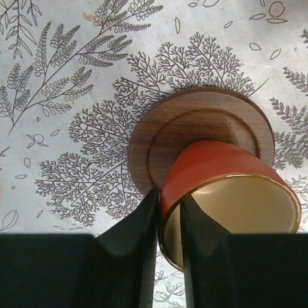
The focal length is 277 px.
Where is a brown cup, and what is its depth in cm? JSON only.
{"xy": [222, 173], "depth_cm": 12.0}
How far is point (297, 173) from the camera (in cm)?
18.5
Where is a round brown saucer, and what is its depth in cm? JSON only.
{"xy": [184, 121], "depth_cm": 15.6}
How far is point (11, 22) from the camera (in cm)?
13.3
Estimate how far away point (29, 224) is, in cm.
19.6
